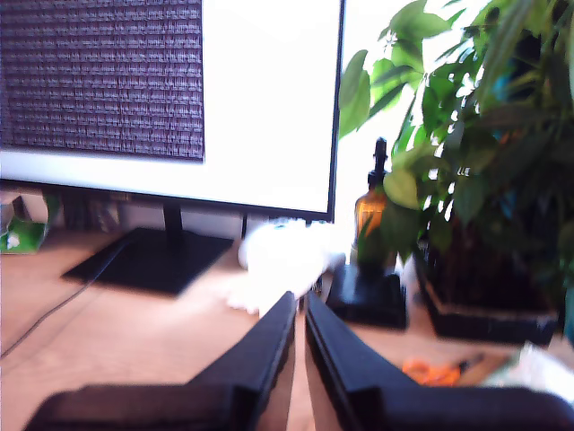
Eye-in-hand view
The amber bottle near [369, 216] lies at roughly 20.8 in from the camera.
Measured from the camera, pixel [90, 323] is 18.6 in away.
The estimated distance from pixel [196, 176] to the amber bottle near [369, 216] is 8.8 in.
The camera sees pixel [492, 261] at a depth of 18.2 in.
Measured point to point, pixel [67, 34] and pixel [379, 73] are 14.7 in apart.
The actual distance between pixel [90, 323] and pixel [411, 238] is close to 14.8 in.
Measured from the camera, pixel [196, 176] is 19.4 in away.
